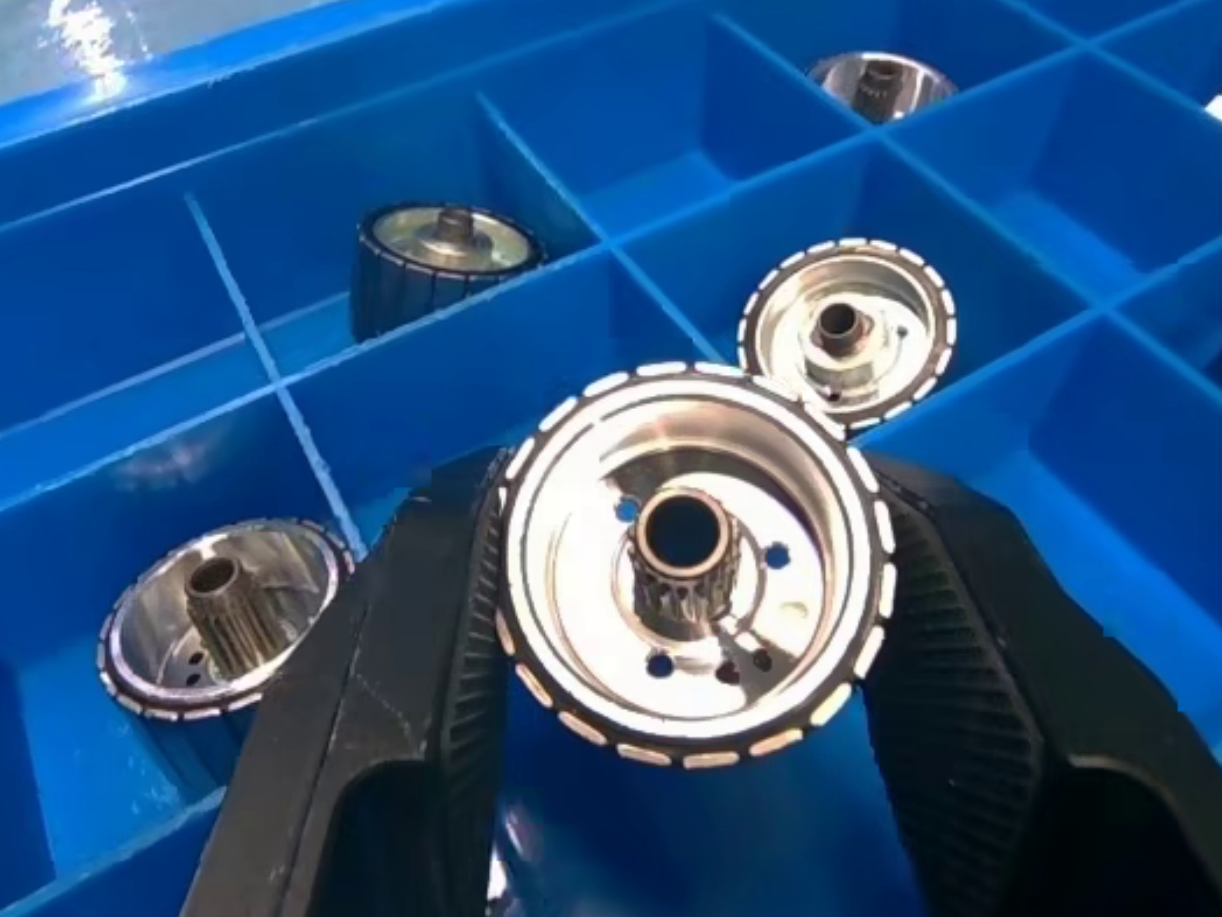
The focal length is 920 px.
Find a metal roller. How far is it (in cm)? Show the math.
Position in the image: (698, 537)
Edge pixels: (697, 365), (697, 766)
Span in the image = 766 - 365 = 401 px
Real span ≈ 3.7 cm
Depth = focal length · real span / span in the image = 920 · 3.7 / 401 = 8.5 cm
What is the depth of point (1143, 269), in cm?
18.1
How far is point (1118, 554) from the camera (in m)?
0.15
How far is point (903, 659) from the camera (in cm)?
8.0
